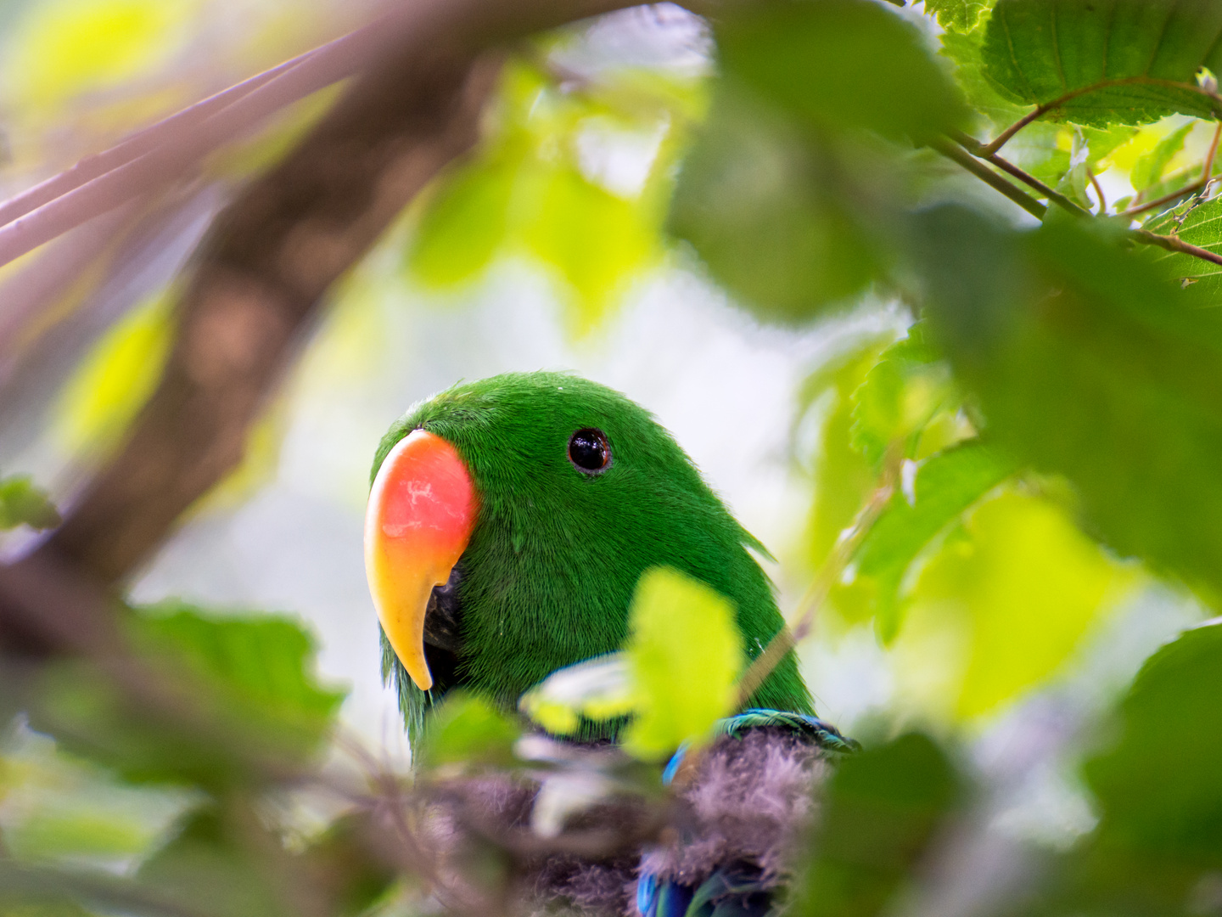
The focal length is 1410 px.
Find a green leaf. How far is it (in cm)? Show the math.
Pixel: (203, 700)
Opposite edges: (32, 714), (340, 692)
Apparent size = sqrt((340 - 32)^2 + (714 - 692)^2) = 309 px
Physical size: about 5.0 cm
Distance = focal length * physical size / apparent size = 1410 * 5.0 / 309 = 22.8 cm
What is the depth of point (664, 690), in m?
0.25
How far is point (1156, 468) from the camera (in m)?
0.22
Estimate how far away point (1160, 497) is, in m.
0.22
